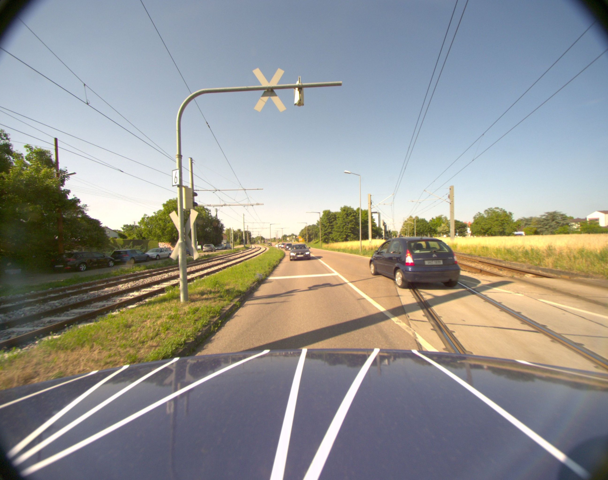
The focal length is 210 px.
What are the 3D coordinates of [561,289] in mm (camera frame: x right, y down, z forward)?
(7576, 1382, 6315)

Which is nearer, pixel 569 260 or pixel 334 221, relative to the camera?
pixel 569 260

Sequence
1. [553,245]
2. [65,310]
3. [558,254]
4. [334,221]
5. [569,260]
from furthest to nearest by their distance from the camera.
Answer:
[334,221]
[553,245]
[558,254]
[569,260]
[65,310]

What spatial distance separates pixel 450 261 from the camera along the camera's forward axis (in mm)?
4893

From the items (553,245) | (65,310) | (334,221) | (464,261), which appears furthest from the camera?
(334,221)

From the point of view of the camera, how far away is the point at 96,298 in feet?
24.7

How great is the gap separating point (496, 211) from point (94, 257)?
105 metres

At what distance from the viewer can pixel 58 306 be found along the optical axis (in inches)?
273

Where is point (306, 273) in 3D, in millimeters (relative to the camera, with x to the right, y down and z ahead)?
(60, 1659, 11348)

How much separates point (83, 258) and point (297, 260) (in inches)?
634

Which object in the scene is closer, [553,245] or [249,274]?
[249,274]

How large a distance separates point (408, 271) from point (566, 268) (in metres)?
7.85

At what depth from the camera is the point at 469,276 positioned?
467cm

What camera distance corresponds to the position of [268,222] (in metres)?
63.9

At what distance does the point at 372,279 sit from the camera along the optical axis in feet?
28.4

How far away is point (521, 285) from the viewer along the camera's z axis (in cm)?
697

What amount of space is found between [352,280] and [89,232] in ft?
72.8

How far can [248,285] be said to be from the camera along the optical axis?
7743mm

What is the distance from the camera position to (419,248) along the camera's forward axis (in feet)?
17.8

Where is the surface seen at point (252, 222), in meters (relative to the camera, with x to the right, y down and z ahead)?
(-15.46, -5.86, 62.89)

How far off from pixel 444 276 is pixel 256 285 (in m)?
6.01

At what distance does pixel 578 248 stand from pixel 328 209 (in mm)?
56808

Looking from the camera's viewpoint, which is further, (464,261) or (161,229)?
(161,229)
